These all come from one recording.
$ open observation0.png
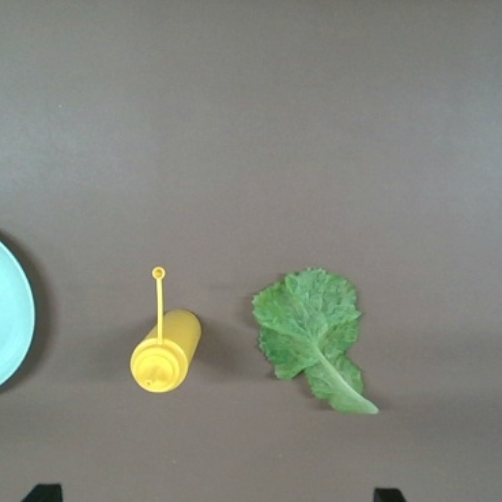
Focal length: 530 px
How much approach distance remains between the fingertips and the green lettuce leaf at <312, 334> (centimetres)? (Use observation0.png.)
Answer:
39.0 centimetres in the pointing direction.
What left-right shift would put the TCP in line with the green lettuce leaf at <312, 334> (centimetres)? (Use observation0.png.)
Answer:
Just about 7.2 centimetres right.
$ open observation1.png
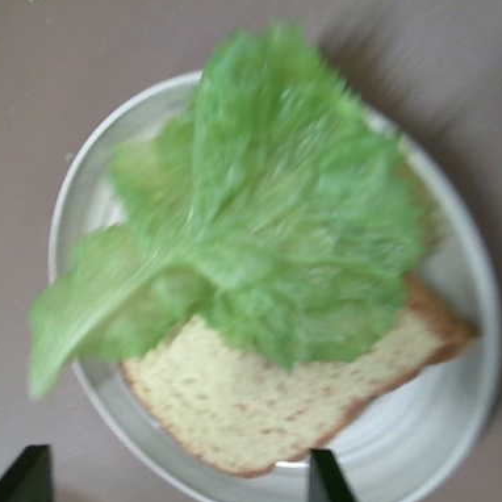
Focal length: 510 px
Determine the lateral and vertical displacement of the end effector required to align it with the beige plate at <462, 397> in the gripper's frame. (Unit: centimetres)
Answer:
Shift 10.1 centimetres right and 1.5 centimetres up.
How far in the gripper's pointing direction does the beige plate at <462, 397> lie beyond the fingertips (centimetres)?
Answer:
2.1 centimetres from the fingertips.
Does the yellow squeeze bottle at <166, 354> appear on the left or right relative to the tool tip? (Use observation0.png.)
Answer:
Left, I think.
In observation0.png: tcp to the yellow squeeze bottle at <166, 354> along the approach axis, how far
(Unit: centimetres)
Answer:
26.2 centimetres in the pointing direction.
